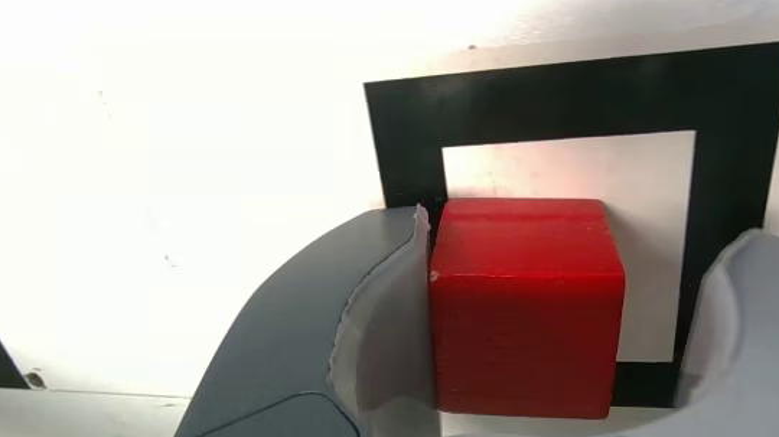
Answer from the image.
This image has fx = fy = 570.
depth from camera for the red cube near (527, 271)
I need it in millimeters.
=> 116
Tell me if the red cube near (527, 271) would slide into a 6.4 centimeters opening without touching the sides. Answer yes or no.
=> yes
